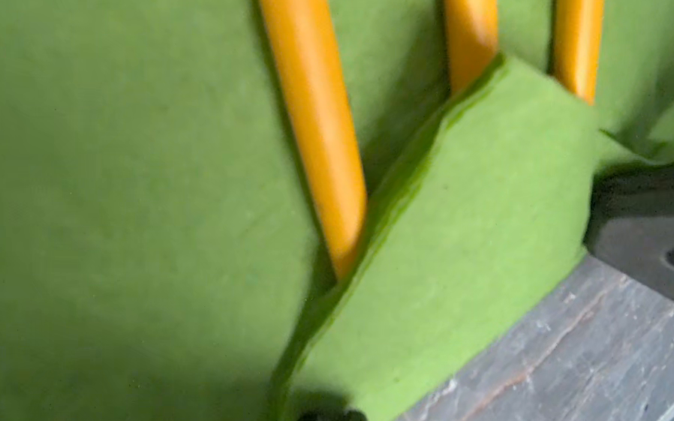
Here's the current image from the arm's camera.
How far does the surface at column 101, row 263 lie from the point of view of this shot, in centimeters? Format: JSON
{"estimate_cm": 6.5}
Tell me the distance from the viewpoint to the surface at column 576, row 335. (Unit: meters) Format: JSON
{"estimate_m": 0.149}
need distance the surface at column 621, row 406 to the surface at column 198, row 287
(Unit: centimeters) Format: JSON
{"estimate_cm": 17.2}
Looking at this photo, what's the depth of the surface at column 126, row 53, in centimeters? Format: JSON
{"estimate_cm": 5.6}
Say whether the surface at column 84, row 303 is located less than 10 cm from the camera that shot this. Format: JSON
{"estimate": true}
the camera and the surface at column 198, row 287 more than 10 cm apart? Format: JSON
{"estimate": false}
